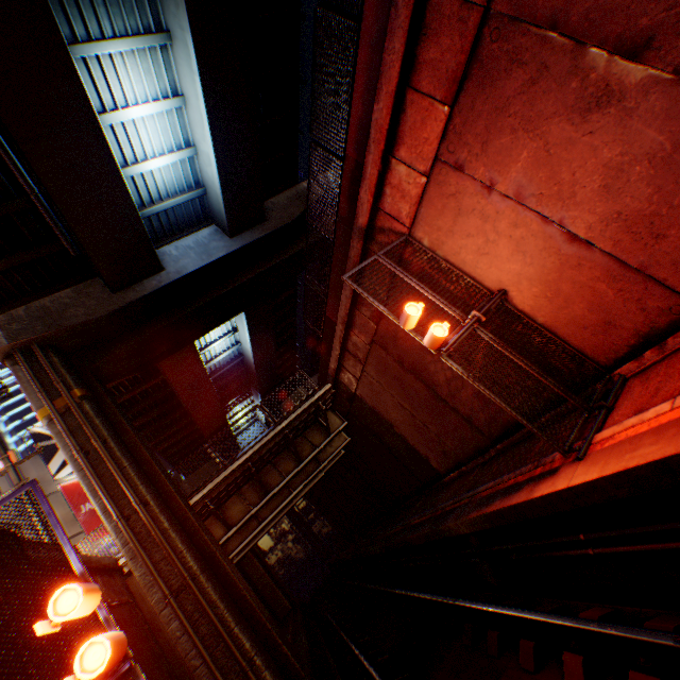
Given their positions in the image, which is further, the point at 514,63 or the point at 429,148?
the point at 429,148

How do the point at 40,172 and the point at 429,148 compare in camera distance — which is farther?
the point at 40,172

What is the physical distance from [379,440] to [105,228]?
13506mm

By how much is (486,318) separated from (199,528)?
10.4 meters

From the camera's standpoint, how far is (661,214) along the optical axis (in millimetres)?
4488

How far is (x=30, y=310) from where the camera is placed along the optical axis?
1264cm

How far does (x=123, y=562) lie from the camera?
1095 centimetres

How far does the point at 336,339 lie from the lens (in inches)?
495

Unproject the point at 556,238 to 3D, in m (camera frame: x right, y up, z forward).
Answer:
(3.54, 1.66, 5.56)

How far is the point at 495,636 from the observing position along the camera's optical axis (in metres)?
5.59

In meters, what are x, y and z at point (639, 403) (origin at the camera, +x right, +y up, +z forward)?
(4.21, -0.89, 4.79)

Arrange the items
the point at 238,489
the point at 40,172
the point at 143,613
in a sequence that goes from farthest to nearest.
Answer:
the point at 238,489 → the point at 143,613 → the point at 40,172

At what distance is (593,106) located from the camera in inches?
173

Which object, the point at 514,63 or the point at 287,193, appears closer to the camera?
the point at 514,63

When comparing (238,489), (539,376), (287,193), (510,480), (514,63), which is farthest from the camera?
(287,193)

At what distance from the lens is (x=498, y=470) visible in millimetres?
8148

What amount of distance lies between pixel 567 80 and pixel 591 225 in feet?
6.48

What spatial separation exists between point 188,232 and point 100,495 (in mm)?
11220

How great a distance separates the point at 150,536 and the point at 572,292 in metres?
12.0

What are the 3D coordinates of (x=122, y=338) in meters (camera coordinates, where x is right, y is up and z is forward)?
(-8.97, 0.07, 14.04)

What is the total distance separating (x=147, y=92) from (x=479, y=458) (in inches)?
631

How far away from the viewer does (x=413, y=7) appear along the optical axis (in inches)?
199

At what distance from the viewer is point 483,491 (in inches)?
307
